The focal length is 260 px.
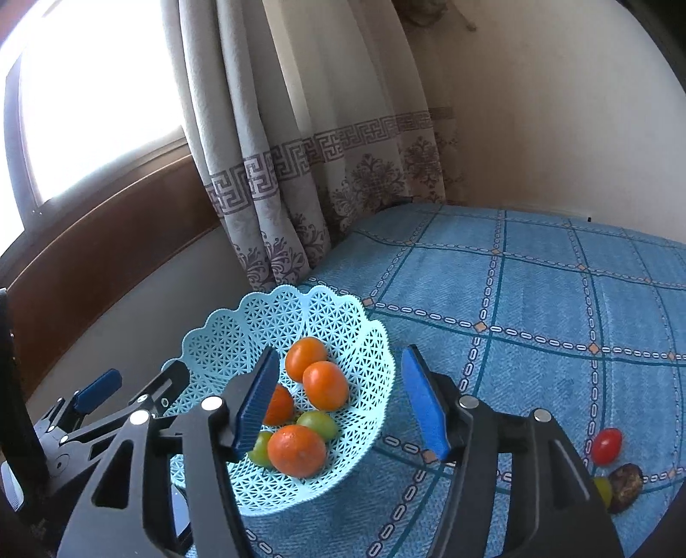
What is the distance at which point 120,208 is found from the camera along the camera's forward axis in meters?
0.230

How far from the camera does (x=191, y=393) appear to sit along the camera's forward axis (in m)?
0.215

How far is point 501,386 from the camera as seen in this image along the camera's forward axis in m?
0.175

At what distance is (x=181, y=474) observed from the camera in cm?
12.9

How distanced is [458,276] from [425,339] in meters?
0.099

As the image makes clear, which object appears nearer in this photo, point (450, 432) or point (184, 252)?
point (450, 432)

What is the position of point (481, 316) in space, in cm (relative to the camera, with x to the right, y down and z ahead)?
(14.0, 3.2, 23.6)

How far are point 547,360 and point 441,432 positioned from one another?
189 millimetres

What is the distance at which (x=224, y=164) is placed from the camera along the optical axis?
24.2 cm

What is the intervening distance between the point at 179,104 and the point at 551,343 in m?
0.463

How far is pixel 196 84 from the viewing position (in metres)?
0.187

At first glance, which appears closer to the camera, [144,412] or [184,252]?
[144,412]

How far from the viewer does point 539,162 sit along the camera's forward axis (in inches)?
27.95

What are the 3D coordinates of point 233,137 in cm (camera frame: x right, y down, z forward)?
(-11.5, -15.5, 23.4)

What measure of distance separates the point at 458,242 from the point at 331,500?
1.113 ft

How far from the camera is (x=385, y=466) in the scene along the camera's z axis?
0.156 metres

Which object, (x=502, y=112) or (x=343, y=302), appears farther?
(x=502, y=112)

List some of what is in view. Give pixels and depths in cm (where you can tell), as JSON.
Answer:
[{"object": "dark wrinkled fruit", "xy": [625, 482]}, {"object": "pale blue basket", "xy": [369, 344], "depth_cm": 21.0}, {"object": "blue checked cloth", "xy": [558, 301], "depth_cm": 21.3}, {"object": "red tomato", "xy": [606, 445]}]
